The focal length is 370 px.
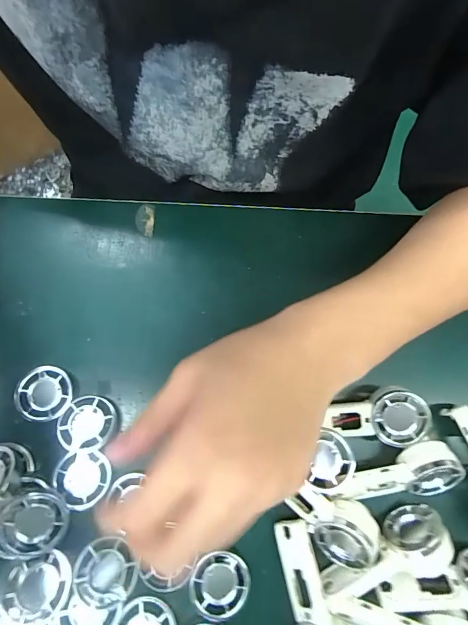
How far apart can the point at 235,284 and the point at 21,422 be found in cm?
19.6

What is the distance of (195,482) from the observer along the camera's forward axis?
0.166m

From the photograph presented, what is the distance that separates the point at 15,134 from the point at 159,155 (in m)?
1.084

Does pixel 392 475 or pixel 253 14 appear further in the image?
pixel 392 475

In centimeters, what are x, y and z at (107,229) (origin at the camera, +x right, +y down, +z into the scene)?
(-11.0, -7.2, 31.4)

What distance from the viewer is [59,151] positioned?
116.4 centimetres

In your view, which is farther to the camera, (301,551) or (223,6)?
(301,551)

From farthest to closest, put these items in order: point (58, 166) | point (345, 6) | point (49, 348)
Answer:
point (58, 166) > point (49, 348) > point (345, 6)

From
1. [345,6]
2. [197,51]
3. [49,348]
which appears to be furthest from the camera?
[49,348]

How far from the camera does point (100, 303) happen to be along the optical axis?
30.1 centimetres

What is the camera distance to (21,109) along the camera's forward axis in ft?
3.567

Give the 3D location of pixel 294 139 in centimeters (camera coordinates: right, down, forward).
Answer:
(4.9, -14.3, 29.3)

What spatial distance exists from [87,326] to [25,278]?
0.068m

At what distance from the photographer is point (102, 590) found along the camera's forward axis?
0.243 m

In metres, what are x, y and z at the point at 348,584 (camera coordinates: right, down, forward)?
(0.074, 0.173, 0.246)

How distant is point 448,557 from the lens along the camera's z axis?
24.4 cm

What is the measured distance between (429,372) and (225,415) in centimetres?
22.1

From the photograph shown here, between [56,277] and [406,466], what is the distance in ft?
0.992

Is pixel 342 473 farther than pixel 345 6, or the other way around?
pixel 342 473

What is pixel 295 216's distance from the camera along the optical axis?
1.084 ft

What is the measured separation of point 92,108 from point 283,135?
0.147 meters

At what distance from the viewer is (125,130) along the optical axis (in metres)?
0.272

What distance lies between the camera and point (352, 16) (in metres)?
0.191
